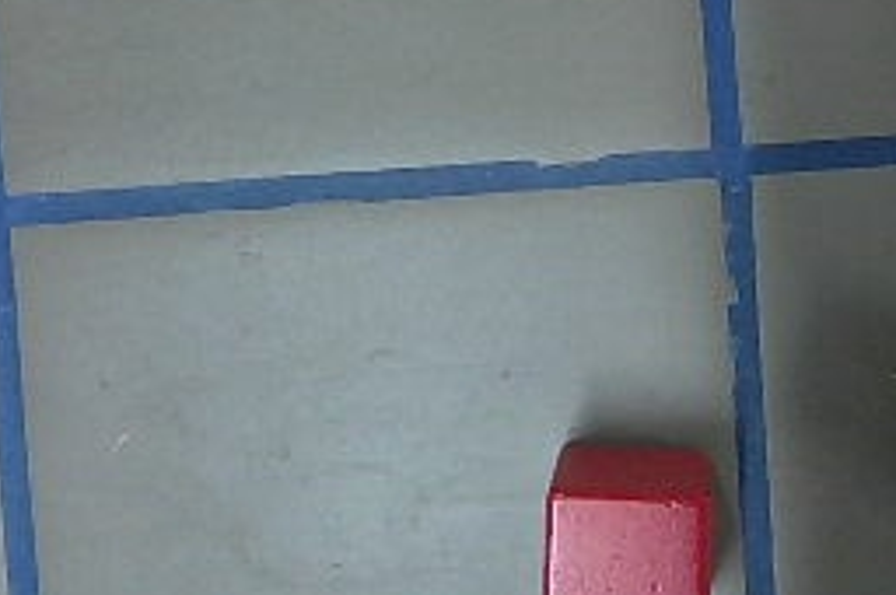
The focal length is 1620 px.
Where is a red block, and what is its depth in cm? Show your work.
Pixel: (631, 509)
Opposite edges: (546, 545), (710, 551)
Apparent size = √((710 − 546)² + (551 − 545)²) = 164 px
Real size ≈ 4.8 cm
Distance from the camera = focal length × real size ÷ apparent size = 1620 × 4.8 ÷ 164 = 47.4 cm
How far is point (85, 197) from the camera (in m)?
0.522
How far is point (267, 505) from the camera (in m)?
0.529
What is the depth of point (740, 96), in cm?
52.4
